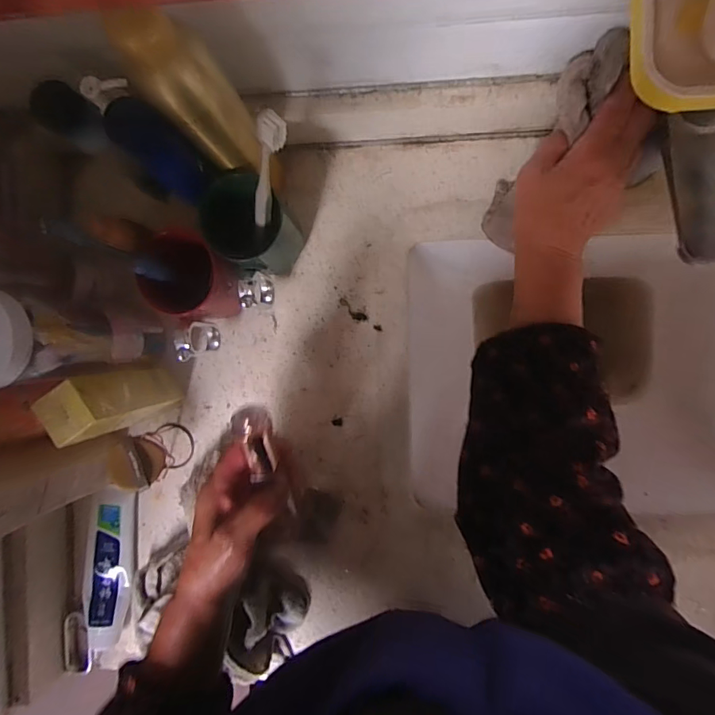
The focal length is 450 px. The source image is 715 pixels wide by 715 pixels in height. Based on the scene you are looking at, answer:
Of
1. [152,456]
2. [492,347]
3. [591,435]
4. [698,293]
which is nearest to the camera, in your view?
[591,435]

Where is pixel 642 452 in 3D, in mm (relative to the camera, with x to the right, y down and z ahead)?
(334, 112, 527)

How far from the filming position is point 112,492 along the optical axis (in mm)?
508

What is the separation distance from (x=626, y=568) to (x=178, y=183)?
16.16 inches

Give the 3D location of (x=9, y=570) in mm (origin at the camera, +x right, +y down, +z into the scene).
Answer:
(-337, 206, 435)

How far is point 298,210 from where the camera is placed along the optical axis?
18.54 inches

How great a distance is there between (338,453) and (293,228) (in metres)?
0.235

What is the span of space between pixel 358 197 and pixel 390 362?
0.174 metres

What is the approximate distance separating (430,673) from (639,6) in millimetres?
393

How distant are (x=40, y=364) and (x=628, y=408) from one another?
61.6 centimetres

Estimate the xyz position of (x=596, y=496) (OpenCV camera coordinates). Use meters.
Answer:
(0.158, 0.092, 0.298)

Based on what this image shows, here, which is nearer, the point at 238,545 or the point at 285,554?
the point at 238,545

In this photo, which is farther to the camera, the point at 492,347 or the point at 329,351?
the point at 329,351

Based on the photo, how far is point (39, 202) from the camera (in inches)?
18.06

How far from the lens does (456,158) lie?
1.499 feet

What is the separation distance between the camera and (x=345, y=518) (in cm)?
47.3

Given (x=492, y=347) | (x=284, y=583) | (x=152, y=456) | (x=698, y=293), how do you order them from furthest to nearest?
(x=698, y=293) → (x=284, y=583) → (x=152, y=456) → (x=492, y=347)

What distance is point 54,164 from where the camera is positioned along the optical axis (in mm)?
471

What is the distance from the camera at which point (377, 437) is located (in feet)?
1.565

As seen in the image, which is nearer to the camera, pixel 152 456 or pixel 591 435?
pixel 591 435

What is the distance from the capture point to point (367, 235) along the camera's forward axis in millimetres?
465

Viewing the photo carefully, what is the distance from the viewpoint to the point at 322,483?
47.5cm

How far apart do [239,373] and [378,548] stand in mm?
237
